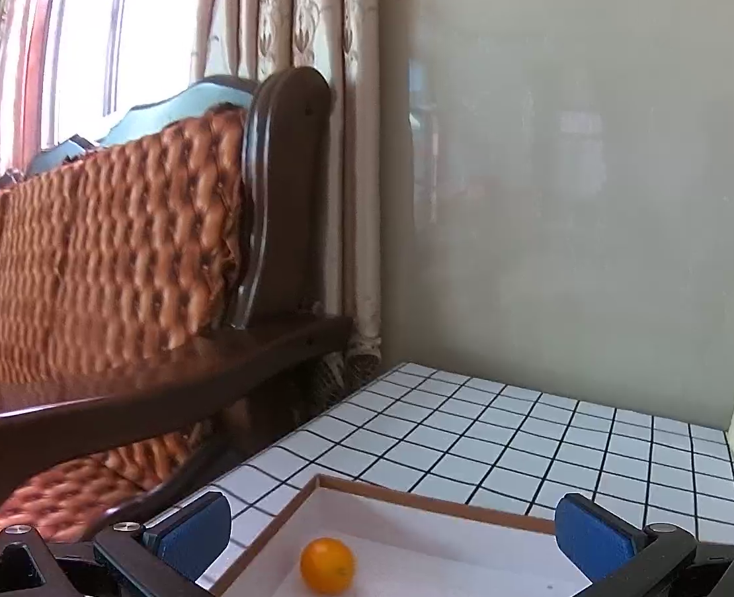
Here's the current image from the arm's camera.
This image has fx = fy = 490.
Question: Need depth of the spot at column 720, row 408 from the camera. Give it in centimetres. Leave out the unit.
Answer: 48.0

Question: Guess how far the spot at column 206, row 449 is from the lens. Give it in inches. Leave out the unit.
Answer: 21.7

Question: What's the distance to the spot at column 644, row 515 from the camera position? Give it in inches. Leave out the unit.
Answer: 12.7

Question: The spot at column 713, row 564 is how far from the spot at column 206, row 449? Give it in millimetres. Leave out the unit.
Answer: 563

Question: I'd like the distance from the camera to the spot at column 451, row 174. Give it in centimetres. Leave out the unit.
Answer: 64.1

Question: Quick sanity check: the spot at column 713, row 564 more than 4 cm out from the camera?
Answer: yes

